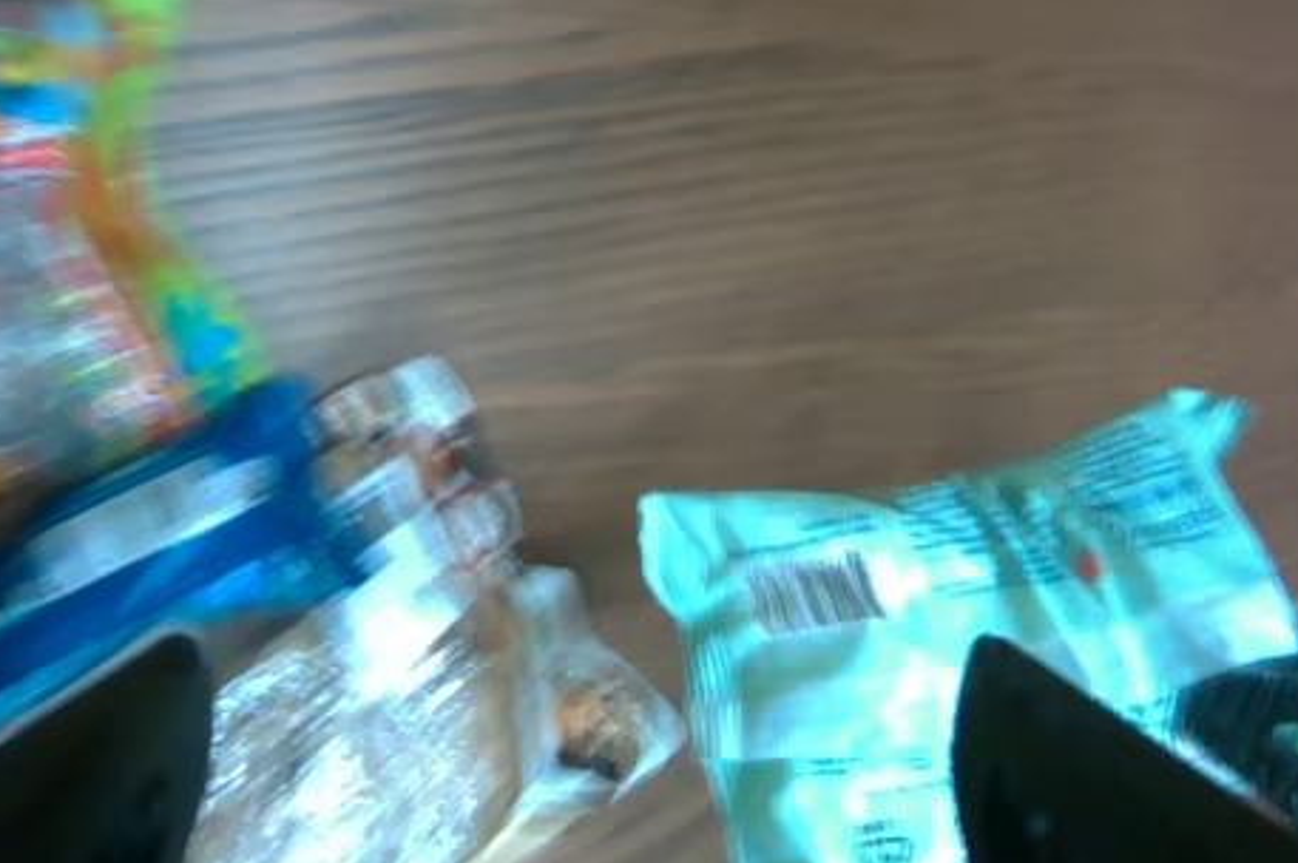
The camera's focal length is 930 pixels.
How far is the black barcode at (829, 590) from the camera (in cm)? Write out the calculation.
Physical span ~ 2.2 cm
Edge pixels: (753, 603), (871, 584)
Span in the image = sqrt((871 - 753)**2 + (603 - 584)**2) = 120 px
Depth = focal length * physical span / span in the image = 930 * 2.2 / 120 = 17.1 cm
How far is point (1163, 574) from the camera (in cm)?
16.1
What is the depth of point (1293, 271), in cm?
53.5
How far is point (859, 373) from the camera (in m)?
0.380
